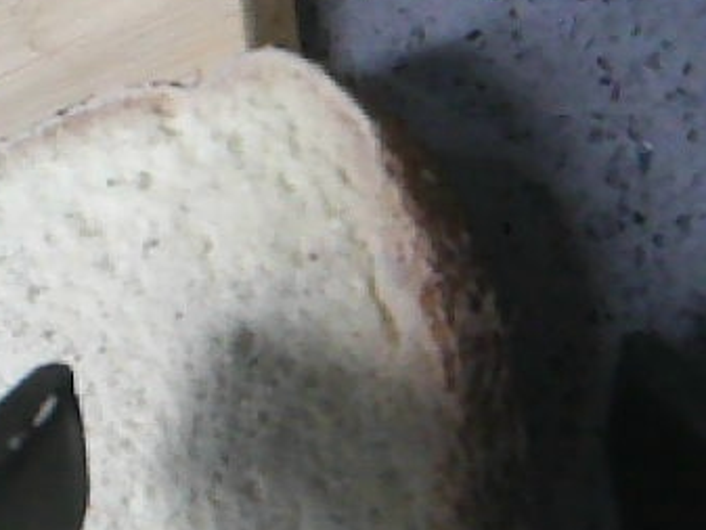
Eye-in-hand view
How much does the wrist need to advance for the fingertips to be even with the bread at pixel [279, 338] in metres? Answer in a sentence. Along the gripper's pointing direction, the bread at pixel [279, 338] lies ahead of the fingertips by 0.016 meters.
Must the end effector translate rightward to align with the bread at pixel [279, 338]? no
Tell me the up/down offset of the bread at pixel [279, 338] relative to the end effector's line of sight in the wrist image. Give it in metres. Answer in a sentence. In the gripper's own frame, the bread at pixel [279, 338]'s up/down displacement from the approach line is 0.002 meters up.
